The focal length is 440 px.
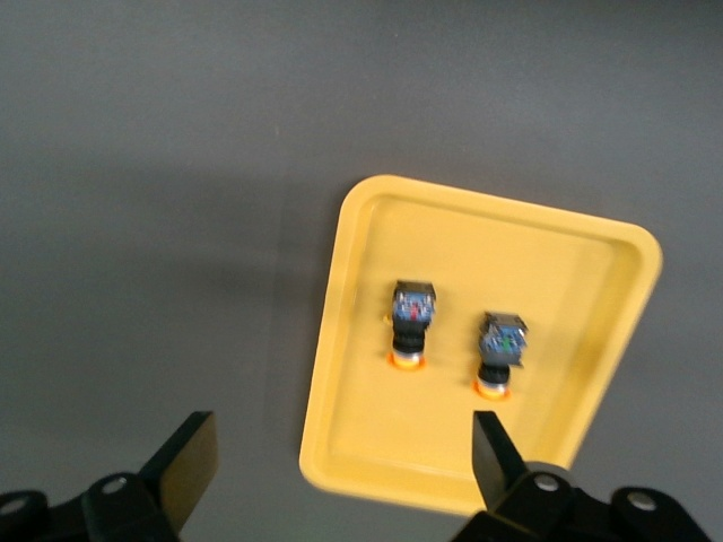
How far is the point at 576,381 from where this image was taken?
41.1cm

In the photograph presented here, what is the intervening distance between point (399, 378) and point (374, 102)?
0.847 ft

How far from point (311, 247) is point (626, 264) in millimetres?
270

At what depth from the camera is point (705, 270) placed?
38.1 cm

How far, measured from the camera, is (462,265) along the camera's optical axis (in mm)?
389

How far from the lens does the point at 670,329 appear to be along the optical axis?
0.402 metres

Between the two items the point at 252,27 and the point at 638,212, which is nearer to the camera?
the point at 252,27

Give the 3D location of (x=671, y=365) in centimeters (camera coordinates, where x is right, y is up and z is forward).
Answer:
(29.5, -8.9, 41.6)

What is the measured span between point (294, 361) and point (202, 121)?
23.6 centimetres

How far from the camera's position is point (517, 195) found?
366 mm

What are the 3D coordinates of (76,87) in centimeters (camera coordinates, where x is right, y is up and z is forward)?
(-23.7, 15.2, 35.5)

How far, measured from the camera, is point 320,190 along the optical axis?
374 mm

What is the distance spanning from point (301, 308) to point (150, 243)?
150 mm

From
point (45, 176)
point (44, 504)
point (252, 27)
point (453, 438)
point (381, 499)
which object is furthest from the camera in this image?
point (381, 499)

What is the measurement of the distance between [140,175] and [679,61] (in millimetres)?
441

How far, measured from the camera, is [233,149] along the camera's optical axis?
366 mm

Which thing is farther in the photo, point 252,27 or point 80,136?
point 80,136

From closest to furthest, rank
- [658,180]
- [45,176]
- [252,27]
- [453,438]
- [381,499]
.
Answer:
1. [252,27]
2. [658,180]
3. [45,176]
4. [453,438]
5. [381,499]

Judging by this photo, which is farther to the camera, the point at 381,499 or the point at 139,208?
the point at 381,499

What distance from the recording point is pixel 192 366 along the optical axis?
44.5 centimetres

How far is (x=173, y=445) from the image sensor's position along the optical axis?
128mm

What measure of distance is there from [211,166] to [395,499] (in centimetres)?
38.0

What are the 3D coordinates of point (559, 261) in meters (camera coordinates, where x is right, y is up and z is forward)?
(0.171, 0.010, 0.383)
